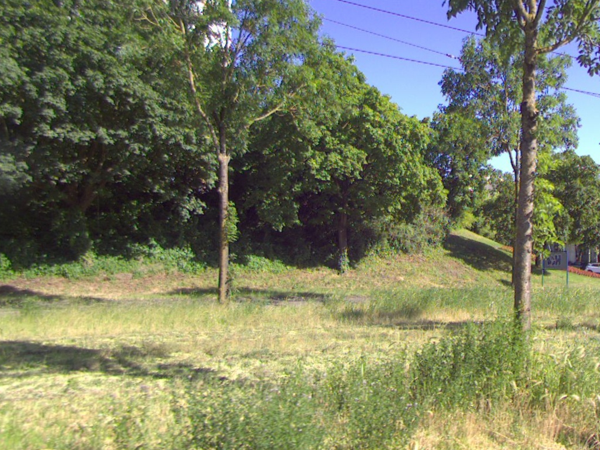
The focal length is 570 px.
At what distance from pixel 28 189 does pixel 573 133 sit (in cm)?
2563

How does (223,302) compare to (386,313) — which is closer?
(386,313)

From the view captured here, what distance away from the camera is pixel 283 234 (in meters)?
32.4

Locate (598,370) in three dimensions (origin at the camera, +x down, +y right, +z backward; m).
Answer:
(1.25, 2.67, -4.80)

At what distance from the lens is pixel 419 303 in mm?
13552

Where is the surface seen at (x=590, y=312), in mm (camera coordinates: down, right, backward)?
(2034, 7061, -13082)

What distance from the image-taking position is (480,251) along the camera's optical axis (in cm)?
3786

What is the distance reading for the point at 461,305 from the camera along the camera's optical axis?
13.8 m

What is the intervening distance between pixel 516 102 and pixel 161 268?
946 inches

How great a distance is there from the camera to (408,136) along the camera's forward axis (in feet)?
89.0

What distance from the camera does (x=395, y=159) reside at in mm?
31992

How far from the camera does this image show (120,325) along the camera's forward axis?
11.0m

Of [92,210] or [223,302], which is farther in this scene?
[92,210]

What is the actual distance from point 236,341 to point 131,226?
2191 cm

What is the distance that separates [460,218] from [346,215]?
1991cm

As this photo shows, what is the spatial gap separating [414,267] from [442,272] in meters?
1.70

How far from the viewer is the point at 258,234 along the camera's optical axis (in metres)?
32.7

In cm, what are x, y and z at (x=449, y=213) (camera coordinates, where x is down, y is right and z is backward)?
(-86, 1192, -4479)

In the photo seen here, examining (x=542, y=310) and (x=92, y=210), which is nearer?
(x=542, y=310)

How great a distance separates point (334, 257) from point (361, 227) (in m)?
4.59

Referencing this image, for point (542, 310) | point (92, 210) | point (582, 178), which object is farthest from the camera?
point (582, 178)

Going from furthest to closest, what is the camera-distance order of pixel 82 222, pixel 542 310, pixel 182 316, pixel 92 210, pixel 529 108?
pixel 92 210, pixel 82 222, pixel 542 310, pixel 182 316, pixel 529 108

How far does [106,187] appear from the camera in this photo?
30.7 meters
